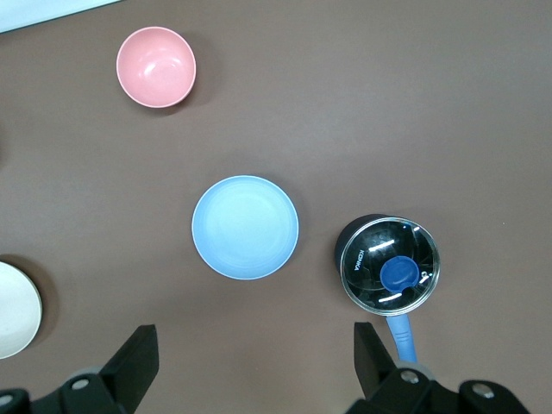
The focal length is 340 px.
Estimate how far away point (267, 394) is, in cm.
67.5
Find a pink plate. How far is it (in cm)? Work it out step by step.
Position in the image: (156, 60)
Endpoints: (156, 27), (156, 107)
Apparent span = 107 - 27 = 80 px
Real span ~ 13.7 cm
Distance from the camera = focal length * real span / apparent span = 340 * 13.7 / 80 = 58.2 cm
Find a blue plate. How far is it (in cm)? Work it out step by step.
Position in the image: (244, 222)
Endpoints: (191, 227), (297, 227)
Apparent span = 297 - 191 = 106 px
Real span ~ 19.8 cm
Distance from the camera = focal length * real span / apparent span = 340 * 19.8 / 106 = 63.5 cm
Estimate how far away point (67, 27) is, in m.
0.611
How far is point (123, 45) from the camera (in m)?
0.582
